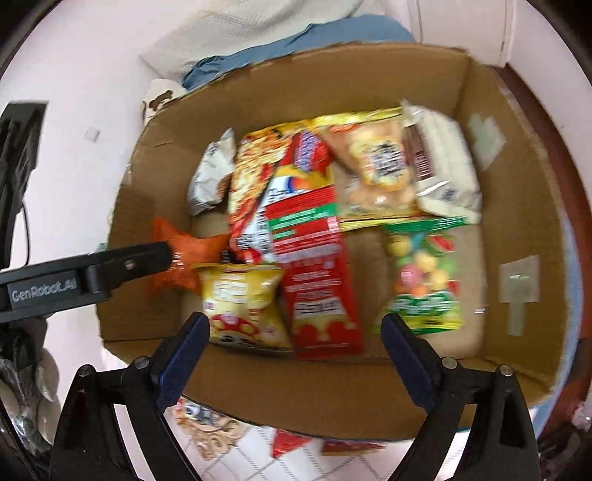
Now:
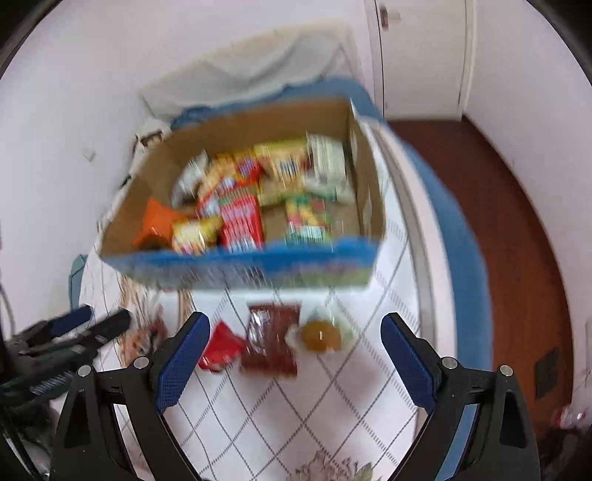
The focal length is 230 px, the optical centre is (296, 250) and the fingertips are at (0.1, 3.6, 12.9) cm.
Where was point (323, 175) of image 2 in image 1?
[447, 184]
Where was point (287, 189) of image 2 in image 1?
[386, 204]
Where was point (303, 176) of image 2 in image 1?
[413, 182]
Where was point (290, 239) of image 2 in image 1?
[406, 309]
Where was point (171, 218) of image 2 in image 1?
[192, 252]
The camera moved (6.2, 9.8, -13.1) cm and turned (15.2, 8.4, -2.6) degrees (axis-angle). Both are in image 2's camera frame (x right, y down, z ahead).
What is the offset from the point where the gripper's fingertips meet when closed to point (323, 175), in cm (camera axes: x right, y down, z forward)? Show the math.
Match in image 1: (447, 184)
Lens distortion: large, but it mostly cancels out here
Without the rotation = (447, 184) rotated by (-15.2, -8.4, 2.6) degrees = (400, 255)
Shift in y = 255 − 175 = 80 px
Pixels from centre = 255 − 250 = 5 px
Depth = (focal length × move down − pixels from centre × move ahead) / shift = (230 × 9.8 − 5 × (-13.1)) / 80 = (2254 − (-65.5)) / 80 = 2319.5 / 80 = 29.0 cm
Right of the camera ≈ 3.5 cm
Down from the camera ≈ -9.8 cm
From the fingertips = (right, down, depth) − fingertips = (3.5, -9.8, 29.0) − (0.1, 3.6, 12.9) = (3.4, -13.4, 16.1) cm
Between the fingers? no
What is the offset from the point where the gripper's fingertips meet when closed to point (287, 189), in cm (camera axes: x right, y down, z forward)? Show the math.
Match in image 1: (386, 204)
Lens distortion: small
Without the rotation = (386, 204) rotated by (-15.2, -8.4, 2.6) degrees = (348, 270)
Shift in y = 270 − 189 = 81 px
Pixels from centre = 270 − 250 = 20 px
Depth = (focal length × move down − pixels from centre × move ahead) / shift = (230 × 9.8 − 20 × (-13.1)) / 81 = (2254 − (-262)) / 81 = 2516 / 81 = 31.1 cm
Right of the camera = (x − centre x) × depth / focal length = (287 − 296) × 31.1 / 230 = -1.2 cm
Down from the camera = (y − centre y) × depth / focal length = (189 − 250) × 31.1 / 230 = -8.2 cm
From the fingertips = (right, down, depth) − fingertips = (-1.2, -8.2, 31.1) − (0.1, 3.6, 12.9) = (-1.3, -11.8, 18.2) cm
Between the fingers? no
